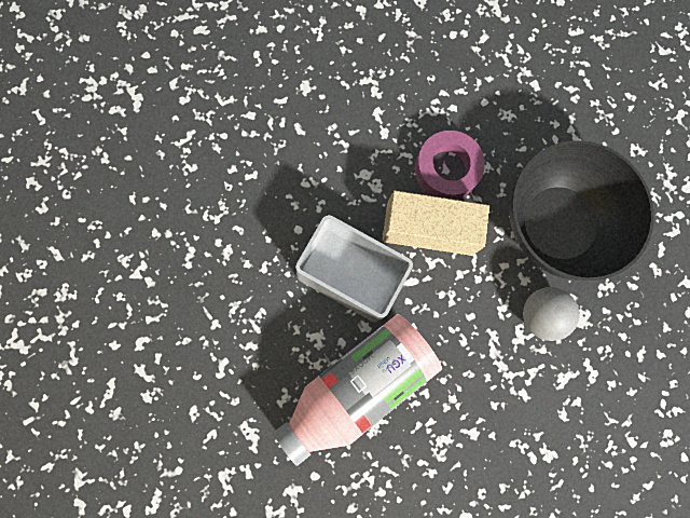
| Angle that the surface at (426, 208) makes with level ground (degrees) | 0° |
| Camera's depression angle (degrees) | 79° |
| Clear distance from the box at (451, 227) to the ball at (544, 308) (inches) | 2 in |
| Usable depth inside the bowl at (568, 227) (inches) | 2 in |
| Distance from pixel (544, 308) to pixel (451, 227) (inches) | 4 in |
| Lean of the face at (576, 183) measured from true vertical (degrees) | 45° |
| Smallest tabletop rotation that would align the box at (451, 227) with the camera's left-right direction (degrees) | 8° |
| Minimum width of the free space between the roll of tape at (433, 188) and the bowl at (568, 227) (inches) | 1 in |
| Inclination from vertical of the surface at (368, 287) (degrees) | 90° |
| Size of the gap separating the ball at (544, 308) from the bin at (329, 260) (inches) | 4 in |
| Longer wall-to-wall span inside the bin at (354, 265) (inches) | 3 in |
